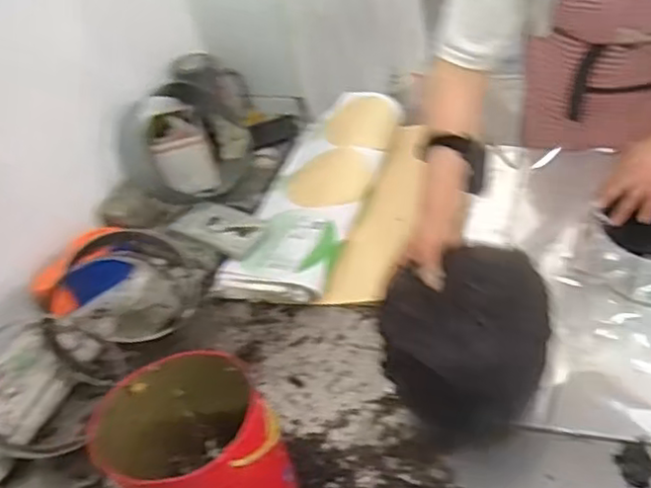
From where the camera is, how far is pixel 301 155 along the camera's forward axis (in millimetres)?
1284

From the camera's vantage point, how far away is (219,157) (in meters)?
1.30

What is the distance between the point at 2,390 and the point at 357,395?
478 millimetres

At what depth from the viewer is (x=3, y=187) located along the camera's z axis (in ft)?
3.34

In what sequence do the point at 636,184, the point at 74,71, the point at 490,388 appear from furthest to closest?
the point at 74,71 > the point at 636,184 > the point at 490,388

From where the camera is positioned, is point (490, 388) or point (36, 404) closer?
point (490, 388)

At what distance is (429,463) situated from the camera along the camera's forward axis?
31.29 inches

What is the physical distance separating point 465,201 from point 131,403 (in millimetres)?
607

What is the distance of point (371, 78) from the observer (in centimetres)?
173.2

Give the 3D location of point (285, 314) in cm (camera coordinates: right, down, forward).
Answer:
(-5.4, 11.1, 103.9)

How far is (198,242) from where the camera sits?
1117mm

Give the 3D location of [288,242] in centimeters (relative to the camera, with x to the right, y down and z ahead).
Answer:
(-5.2, 0.0, 110.8)

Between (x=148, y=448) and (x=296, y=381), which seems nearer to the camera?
(x=148, y=448)

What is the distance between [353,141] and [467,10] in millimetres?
381

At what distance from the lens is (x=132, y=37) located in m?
1.20

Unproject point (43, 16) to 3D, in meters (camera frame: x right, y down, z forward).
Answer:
(-0.389, -0.323, 1.060)

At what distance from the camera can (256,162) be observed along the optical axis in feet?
4.09

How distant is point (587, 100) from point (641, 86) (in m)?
0.09

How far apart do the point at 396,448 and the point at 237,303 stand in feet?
1.23

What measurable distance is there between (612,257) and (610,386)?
0.617 feet

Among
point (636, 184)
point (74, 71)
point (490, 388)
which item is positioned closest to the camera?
point (490, 388)

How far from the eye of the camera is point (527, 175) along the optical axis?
1.15 metres
